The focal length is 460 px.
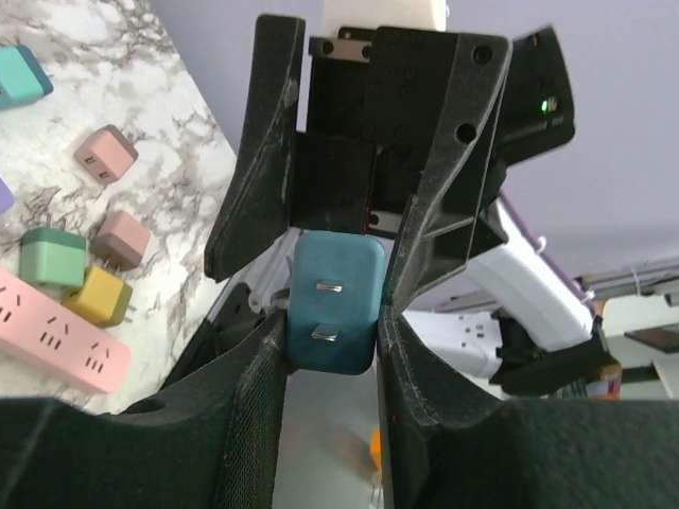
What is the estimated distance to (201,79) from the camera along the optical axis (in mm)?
689

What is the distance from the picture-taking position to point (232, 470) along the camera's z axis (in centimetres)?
7.0

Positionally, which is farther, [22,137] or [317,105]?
[22,137]

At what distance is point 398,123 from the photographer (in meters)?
0.21

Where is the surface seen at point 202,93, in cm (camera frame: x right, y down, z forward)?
(-20.6, -24.1, 69.9)

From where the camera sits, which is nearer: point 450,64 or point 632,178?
point 450,64

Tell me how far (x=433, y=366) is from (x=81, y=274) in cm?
38.3

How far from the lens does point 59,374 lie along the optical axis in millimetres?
367

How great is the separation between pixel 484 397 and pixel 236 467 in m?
0.04

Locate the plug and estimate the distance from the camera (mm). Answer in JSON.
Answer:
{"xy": [334, 302], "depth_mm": 131}

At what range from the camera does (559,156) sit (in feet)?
2.15

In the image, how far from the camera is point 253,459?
84 millimetres

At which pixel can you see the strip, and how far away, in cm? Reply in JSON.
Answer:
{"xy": [9, 319], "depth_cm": 33.1}

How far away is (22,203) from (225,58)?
0.38m

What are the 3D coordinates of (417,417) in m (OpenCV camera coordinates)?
(0.011, 0.023, 0.063)

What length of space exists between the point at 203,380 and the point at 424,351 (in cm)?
4.8

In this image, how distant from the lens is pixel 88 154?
1.446 ft

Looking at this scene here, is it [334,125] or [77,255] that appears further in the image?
[77,255]

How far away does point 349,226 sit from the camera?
0.758 feet
